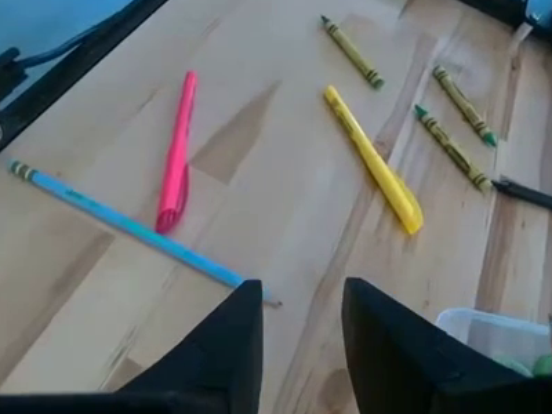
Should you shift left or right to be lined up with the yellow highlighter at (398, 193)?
Right

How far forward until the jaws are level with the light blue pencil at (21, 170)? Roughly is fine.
175mm

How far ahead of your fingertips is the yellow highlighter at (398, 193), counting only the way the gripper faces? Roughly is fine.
209mm

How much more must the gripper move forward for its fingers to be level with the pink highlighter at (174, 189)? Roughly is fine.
176mm

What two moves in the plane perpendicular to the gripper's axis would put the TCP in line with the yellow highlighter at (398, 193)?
Right: 89mm / down: 36mm

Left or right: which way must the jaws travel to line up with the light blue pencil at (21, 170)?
Left

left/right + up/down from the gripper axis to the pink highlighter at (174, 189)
Left: 63mm / down: 24mm

